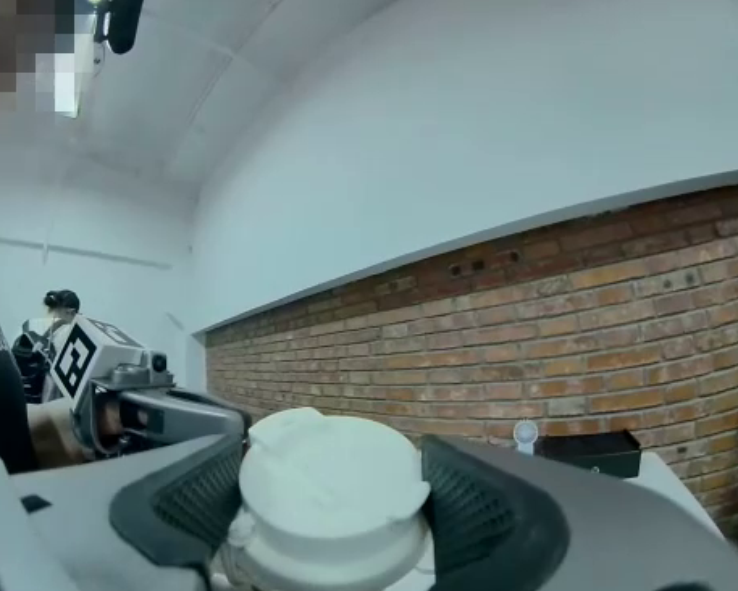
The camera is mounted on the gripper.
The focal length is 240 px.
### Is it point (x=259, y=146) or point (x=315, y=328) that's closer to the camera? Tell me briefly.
It's point (x=315, y=328).

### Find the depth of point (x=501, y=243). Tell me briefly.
Close to 74 centimeters.

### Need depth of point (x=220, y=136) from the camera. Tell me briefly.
About 177 centimeters.

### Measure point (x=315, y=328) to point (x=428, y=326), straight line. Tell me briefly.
~57 centimeters

